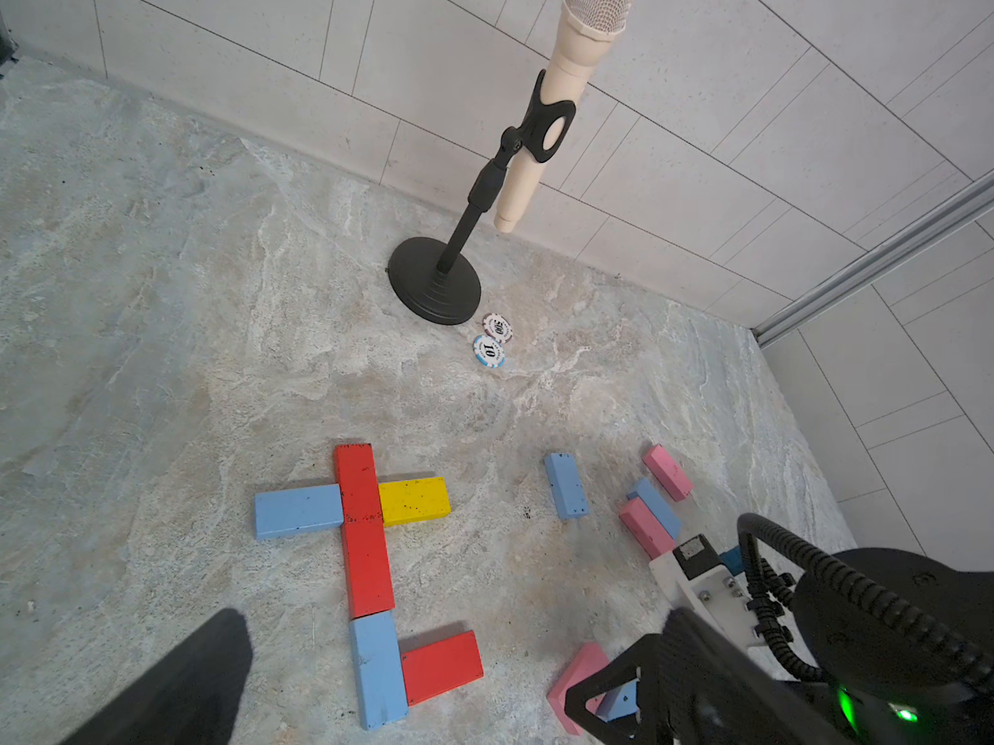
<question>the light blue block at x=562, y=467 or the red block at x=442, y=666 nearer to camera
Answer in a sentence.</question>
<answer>Between the light blue block at x=562, y=467 and the red block at x=442, y=666, the lens is nearest to the red block.</answer>
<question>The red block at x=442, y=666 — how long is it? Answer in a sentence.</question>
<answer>A ruler laid along the red block at x=442, y=666 would read about 56 millimeters.</answer>
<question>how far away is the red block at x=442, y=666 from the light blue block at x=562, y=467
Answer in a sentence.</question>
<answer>The light blue block at x=562, y=467 and the red block at x=442, y=666 are 207 millimeters apart.</answer>
